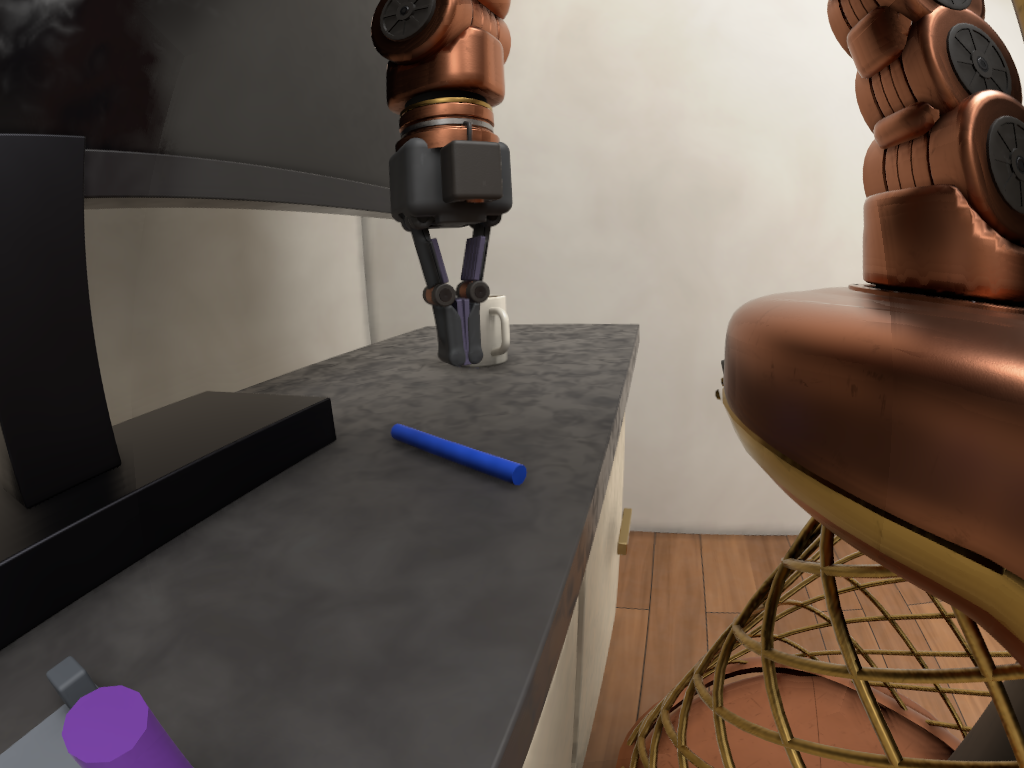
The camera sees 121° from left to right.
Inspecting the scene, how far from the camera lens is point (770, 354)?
198 millimetres

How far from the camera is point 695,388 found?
125.6 centimetres

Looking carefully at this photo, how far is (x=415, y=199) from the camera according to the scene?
0.882 ft

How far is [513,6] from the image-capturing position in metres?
1.112

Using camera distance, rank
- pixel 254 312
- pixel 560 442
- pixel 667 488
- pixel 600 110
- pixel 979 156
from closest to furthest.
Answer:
pixel 979 156 → pixel 560 442 → pixel 254 312 → pixel 600 110 → pixel 667 488

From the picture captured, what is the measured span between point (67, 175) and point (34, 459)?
17.3 cm

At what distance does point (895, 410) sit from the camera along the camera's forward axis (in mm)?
127

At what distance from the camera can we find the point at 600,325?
1.043 meters

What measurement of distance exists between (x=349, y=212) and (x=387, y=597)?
0.465m

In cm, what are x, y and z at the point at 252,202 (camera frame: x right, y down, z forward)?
(-23.0, -16.1, 36.6)

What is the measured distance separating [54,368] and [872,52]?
1.855 feet

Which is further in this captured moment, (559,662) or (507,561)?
(559,662)

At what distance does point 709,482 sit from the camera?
130.6 centimetres

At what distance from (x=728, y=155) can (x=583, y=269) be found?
0.504 metres

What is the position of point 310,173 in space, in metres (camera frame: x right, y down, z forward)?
(-0.203, -0.213, 0.429)

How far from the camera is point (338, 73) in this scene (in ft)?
1.487

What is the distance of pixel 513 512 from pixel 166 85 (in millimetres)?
402

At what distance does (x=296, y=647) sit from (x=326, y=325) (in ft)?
4.048

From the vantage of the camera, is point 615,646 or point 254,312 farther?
point 254,312

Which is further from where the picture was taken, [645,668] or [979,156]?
[645,668]

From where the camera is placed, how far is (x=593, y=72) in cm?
111.3

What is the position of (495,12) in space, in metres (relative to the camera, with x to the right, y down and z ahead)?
(-0.011, -0.255, 0.265)

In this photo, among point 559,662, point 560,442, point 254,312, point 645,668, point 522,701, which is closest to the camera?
point 522,701
